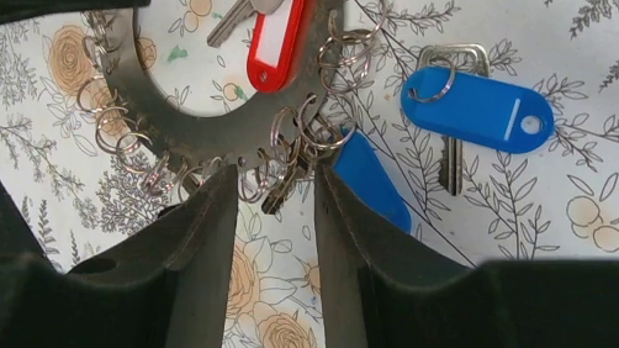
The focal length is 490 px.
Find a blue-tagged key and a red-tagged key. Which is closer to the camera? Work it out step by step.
Blue-tagged key: at (488, 112), depth ≈ 15.8 cm
Red-tagged key: at (269, 67), depth ≈ 19.7 cm
Comparison: 15.8 < 19.7
Answer: blue-tagged key
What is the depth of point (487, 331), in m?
0.03
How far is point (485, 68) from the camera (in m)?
0.16
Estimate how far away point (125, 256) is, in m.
0.08
